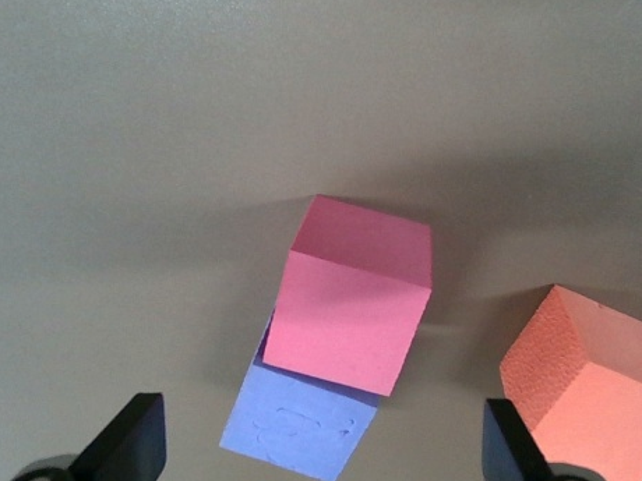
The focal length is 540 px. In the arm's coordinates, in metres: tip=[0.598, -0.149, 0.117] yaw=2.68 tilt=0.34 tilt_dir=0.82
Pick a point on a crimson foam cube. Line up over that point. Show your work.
Crimson foam cube: pixel (352, 300)
Going straight down, the gripper lands at: (349, 307)
Gap right in the image ≈ 0.000 m
Gap up in the image ≈ 0.004 m
Image right, in the arm's axes = (cos(yaw), sin(yaw)) = (cos(2.68), sin(2.68)) = (-0.895, 0.445)
Image up, in the arm's axes = (-sin(yaw), cos(yaw)) = (-0.445, -0.895)
Move = gap right × image right + gap up × image up = 0.000 × (-0.895, 0.445) + 0.004 × (-0.445, -0.895) = (-0.002, -0.004) m
Target = tip + move = (0.598, -0.149) + (-0.002, -0.004) = (0.596, -0.153) m
Distance to move = √((-0.002)² + (-0.004)²) = 0.004 m
Lined up before moving (within 0.02 m)? 0.004 < 0.02, so yes
